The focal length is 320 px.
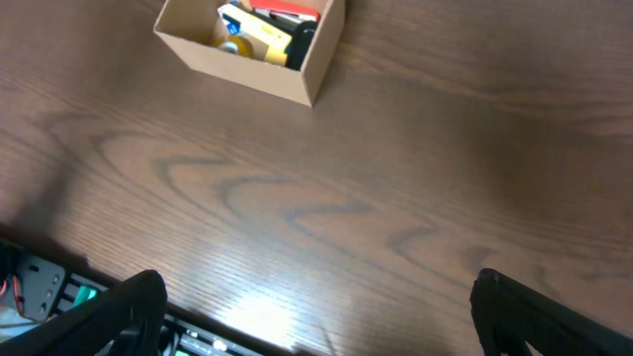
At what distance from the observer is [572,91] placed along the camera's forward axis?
0.414 metres

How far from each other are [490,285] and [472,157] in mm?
368

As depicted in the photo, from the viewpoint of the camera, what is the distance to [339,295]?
15.61 inches

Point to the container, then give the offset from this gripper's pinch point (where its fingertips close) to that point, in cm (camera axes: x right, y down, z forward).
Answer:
(298, 79), offset (-1.7, -14.3, 26.3)

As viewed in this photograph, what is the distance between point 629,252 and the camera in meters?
0.375

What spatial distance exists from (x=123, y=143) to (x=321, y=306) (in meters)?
0.357

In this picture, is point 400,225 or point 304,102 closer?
point 400,225

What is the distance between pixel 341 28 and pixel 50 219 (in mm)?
492

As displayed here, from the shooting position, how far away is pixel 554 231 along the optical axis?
387 millimetres

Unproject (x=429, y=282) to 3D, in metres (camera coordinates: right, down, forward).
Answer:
(0.141, 0.129, 0.390)

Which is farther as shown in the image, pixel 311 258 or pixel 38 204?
pixel 38 204

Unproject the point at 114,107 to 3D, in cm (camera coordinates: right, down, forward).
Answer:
(-29.4, -10.2, 47.0)

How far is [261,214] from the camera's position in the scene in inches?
16.65

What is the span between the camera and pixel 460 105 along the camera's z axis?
0.424 meters

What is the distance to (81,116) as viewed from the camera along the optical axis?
1.551 ft

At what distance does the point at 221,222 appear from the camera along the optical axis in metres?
0.426

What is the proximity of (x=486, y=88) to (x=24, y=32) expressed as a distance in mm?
705
